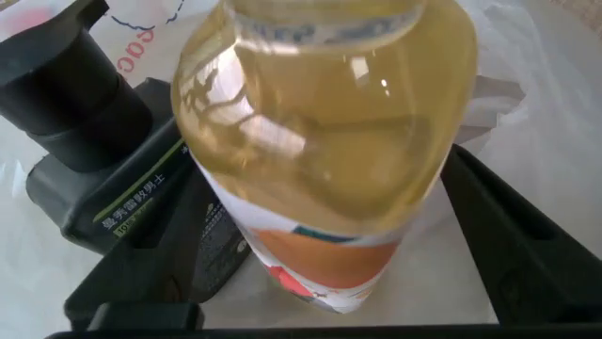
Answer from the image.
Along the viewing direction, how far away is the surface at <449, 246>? 15.3 cm
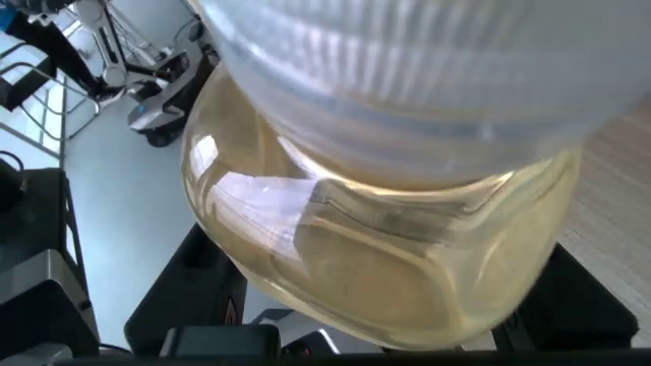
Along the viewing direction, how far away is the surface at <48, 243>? 40.9 cm
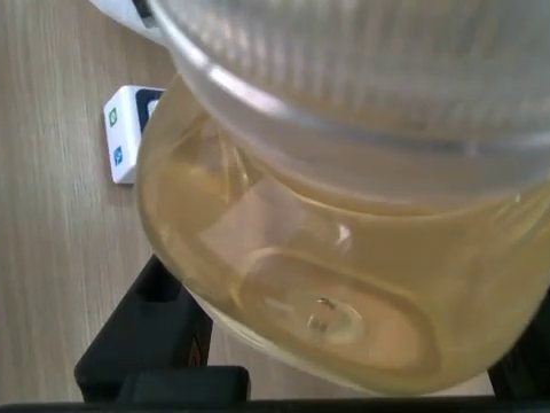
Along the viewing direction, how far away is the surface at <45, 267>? 34.7 cm
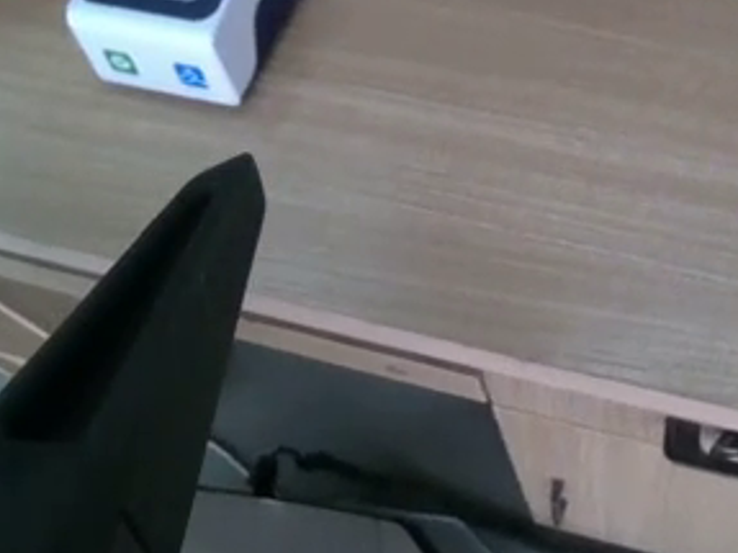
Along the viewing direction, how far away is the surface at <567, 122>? 44.3 cm
